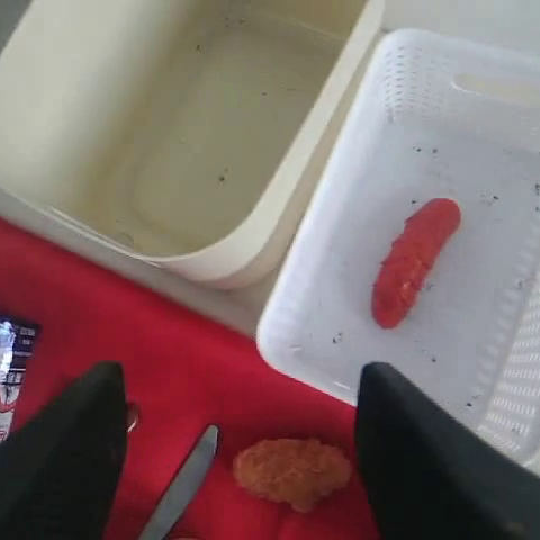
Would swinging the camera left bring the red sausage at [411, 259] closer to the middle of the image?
no
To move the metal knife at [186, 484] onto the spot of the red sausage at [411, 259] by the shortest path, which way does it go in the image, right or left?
right
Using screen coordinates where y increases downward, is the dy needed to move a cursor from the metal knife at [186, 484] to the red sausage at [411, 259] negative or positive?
negative
